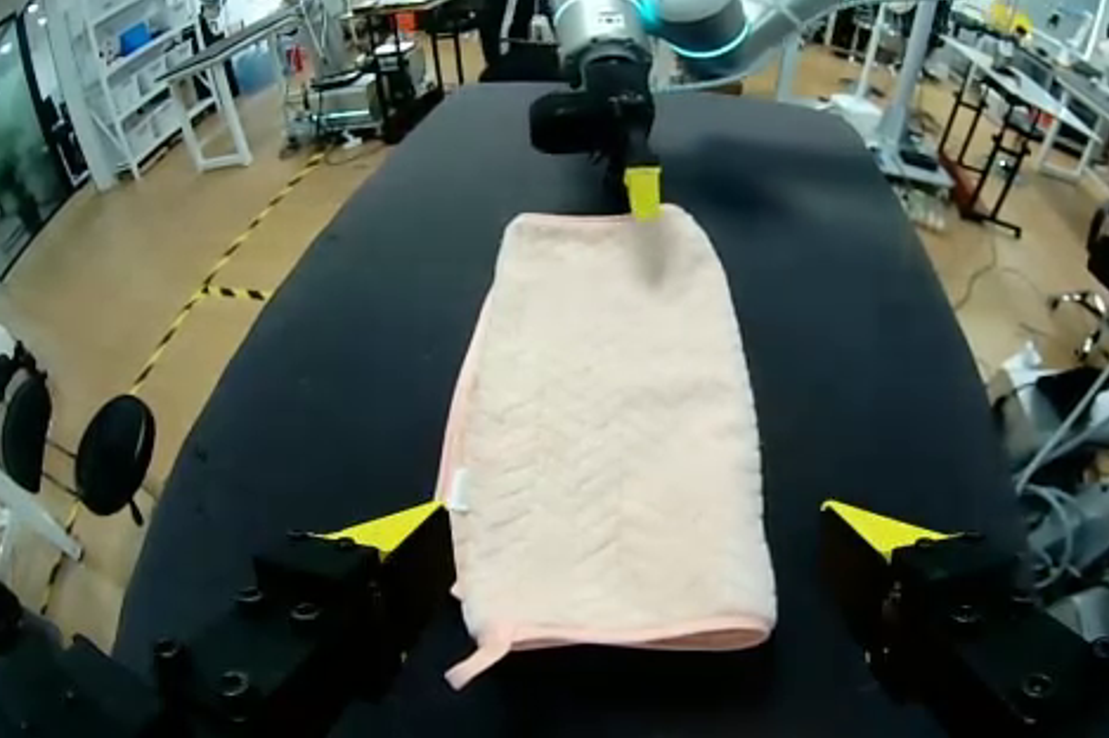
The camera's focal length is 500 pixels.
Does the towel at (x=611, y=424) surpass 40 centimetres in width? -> no
